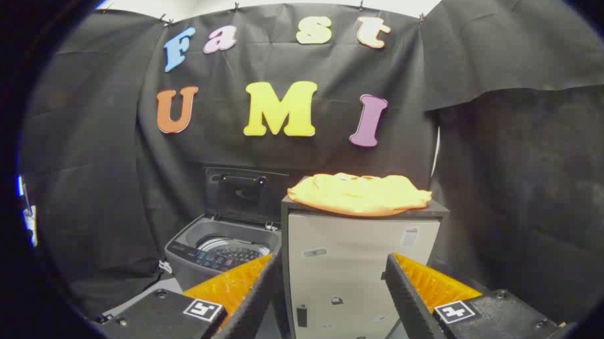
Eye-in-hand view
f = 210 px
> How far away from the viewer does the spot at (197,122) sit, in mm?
Close to 1072 mm.
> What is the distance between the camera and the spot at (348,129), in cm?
101.6 cm or so.
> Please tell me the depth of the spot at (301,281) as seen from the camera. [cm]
50.1 cm.
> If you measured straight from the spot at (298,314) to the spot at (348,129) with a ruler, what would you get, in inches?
Looks like 37.0 in.
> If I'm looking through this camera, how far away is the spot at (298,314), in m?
I'd say 0.540 m.
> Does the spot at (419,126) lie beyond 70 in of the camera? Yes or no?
no
